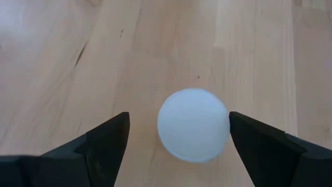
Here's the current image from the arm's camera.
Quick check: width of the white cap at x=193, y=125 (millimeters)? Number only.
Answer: 44
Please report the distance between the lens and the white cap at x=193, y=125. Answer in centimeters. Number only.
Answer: 9.9
